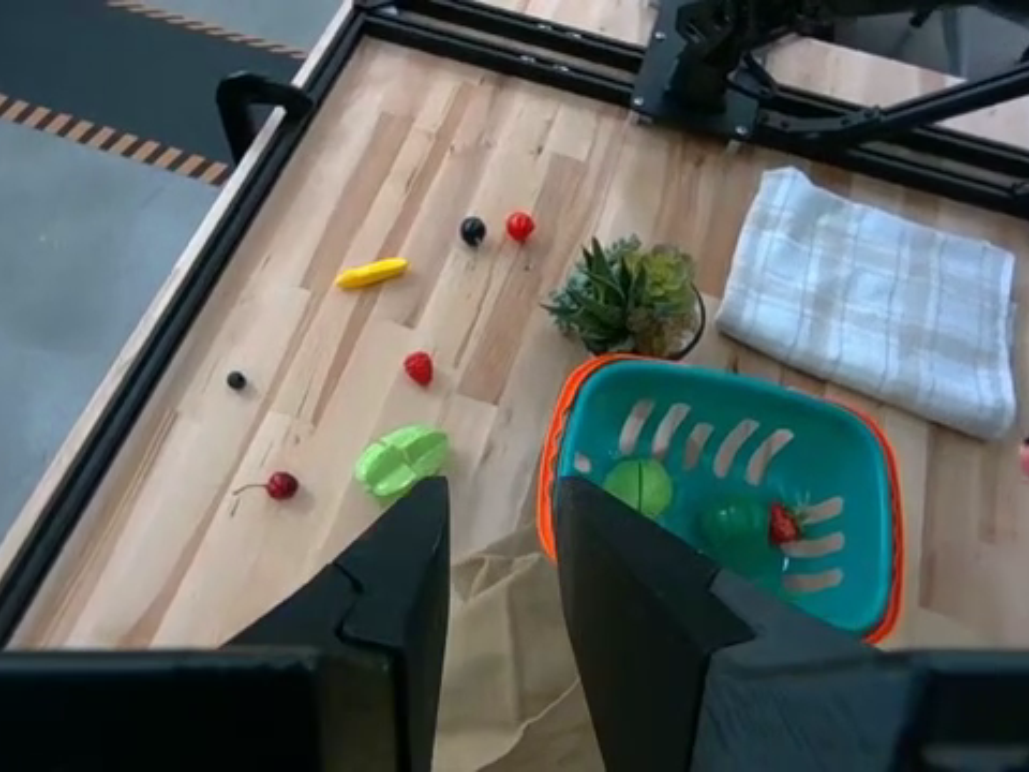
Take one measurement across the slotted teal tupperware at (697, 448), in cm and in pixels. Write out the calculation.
True size ≈ 24.5 cm
Edges: (566, 386), (901, 545)
Size in pixels = √((901 - 566)² + (545 - 386)²) = 371 px
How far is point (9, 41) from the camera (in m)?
1.976
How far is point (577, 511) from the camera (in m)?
0.093
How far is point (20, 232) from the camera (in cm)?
170.0
